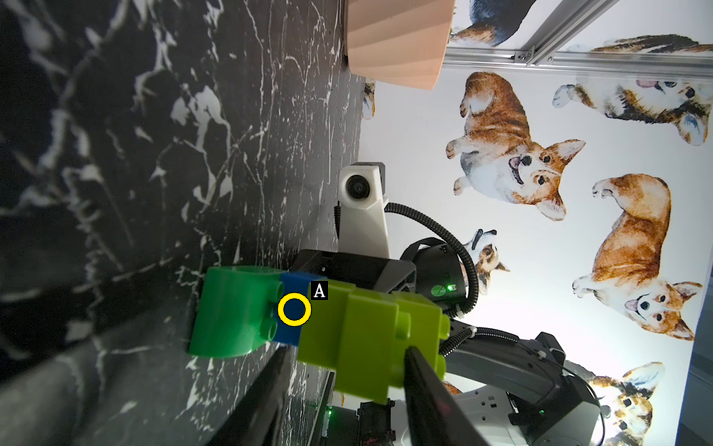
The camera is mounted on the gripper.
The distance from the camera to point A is 11 cm.
